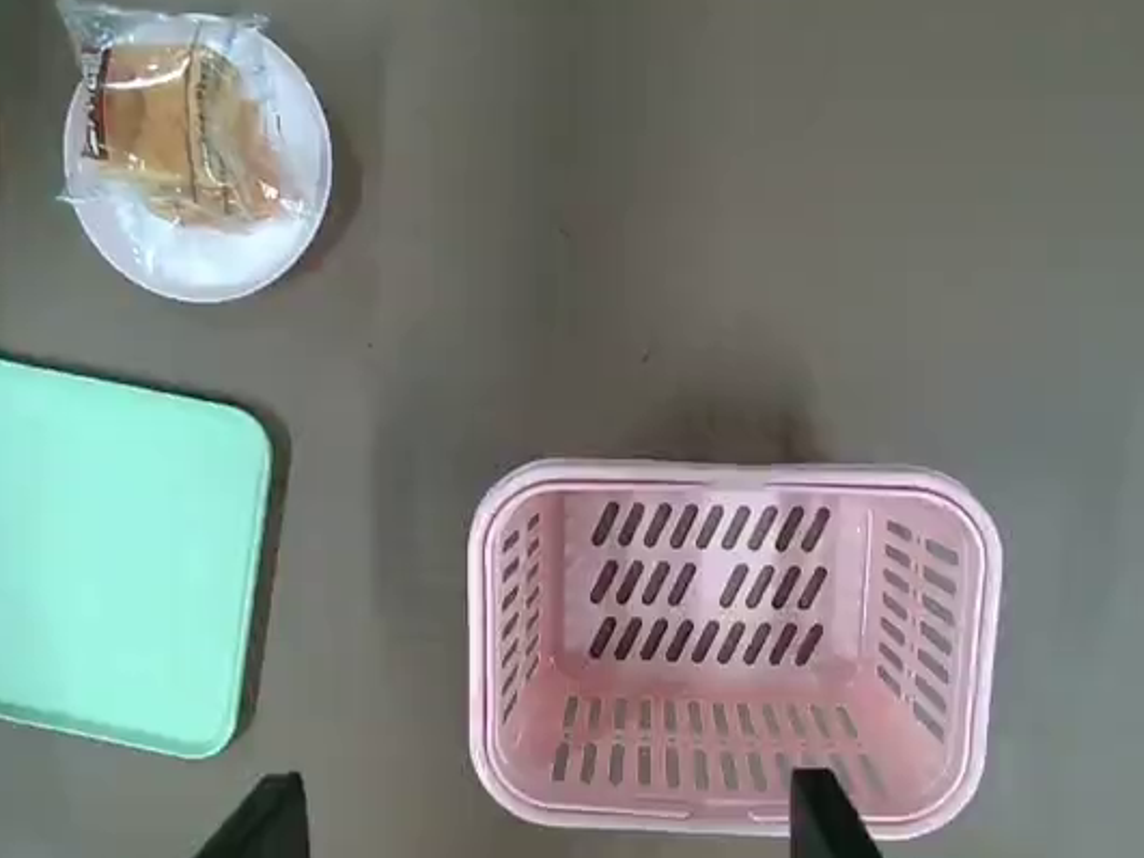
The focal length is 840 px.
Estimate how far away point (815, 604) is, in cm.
58.5
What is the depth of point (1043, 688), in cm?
58.2
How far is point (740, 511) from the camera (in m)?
0.579
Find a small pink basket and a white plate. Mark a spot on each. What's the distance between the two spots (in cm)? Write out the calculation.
Small pink basket: at (692, 632), depth ≈ 59.2 cm
White plate: at (184, 264), depth ≈ 57.3 cm
Gap across the image ≈ 43.7 cm
Depth gap = 59.2 - 57.3 = 1.9 cm
Distance = √(gap across the image² + depth gap²) = √(43.7² + 1.9²) = 43.7 cm
